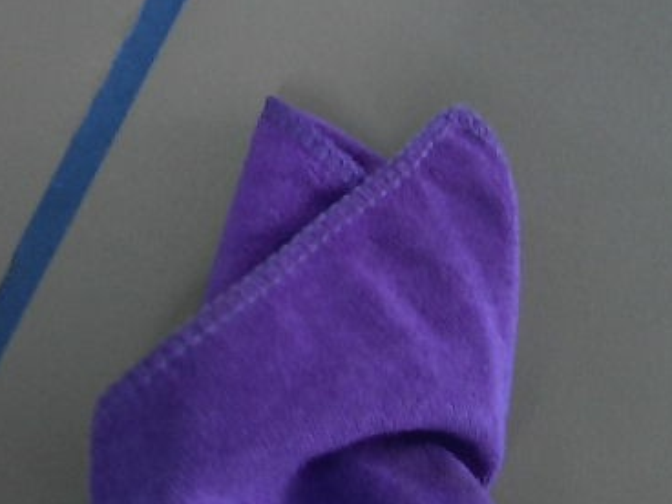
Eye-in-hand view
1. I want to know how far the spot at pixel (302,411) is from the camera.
20 cm
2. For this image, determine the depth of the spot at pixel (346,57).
23 cm
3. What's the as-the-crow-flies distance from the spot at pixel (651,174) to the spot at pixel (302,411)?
12 cm
